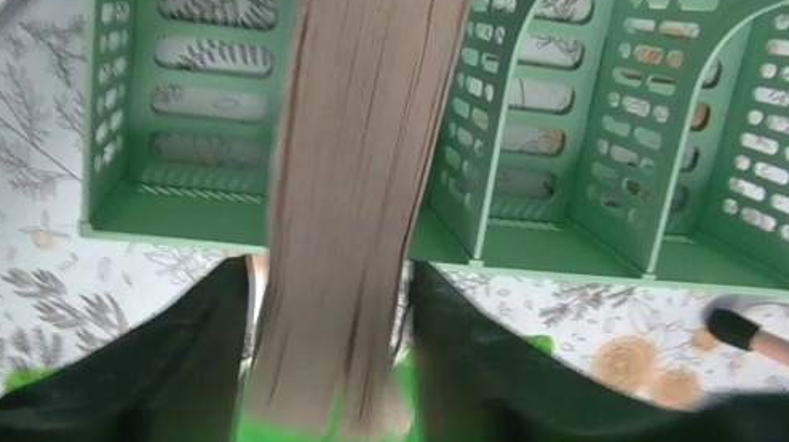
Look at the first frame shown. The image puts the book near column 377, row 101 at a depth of twelve centimetres.
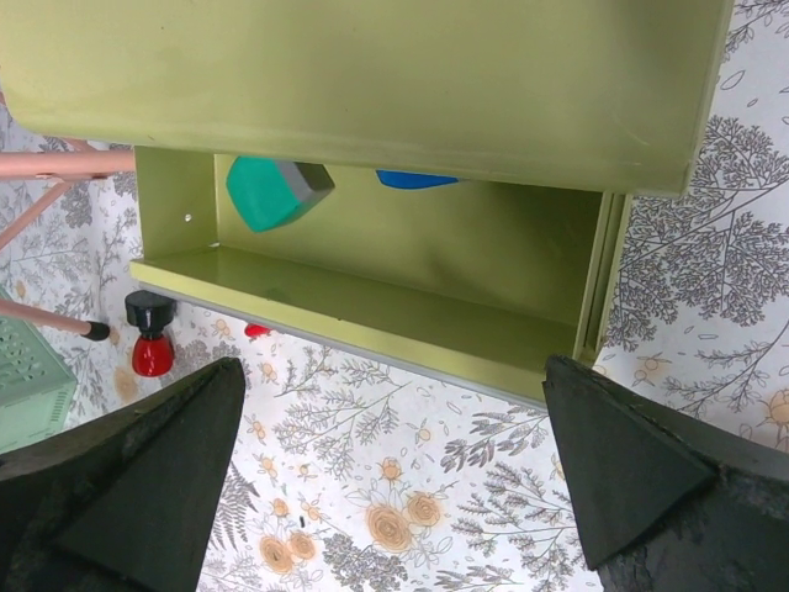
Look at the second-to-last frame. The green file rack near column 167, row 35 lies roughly twenty-two centimetres from the fingertips.
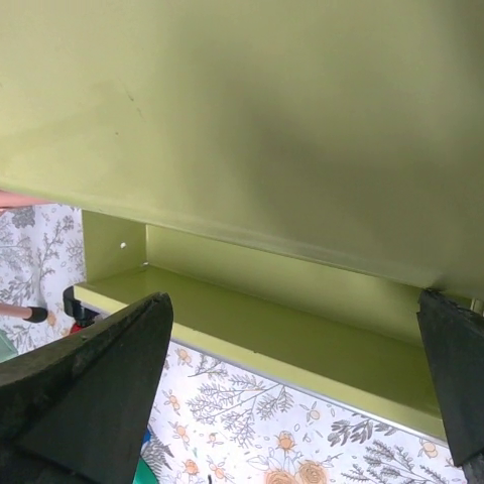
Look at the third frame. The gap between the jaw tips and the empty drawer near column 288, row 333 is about ten centimetres.
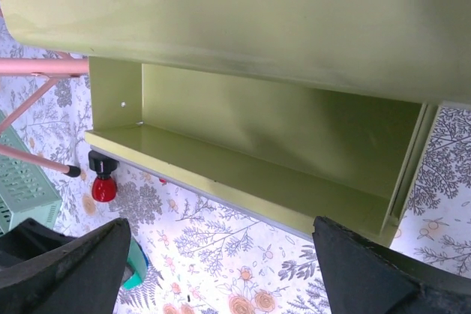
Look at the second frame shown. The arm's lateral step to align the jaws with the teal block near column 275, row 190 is six centimetres left.
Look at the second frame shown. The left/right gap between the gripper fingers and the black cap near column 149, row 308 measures twenty-one centimetres left.
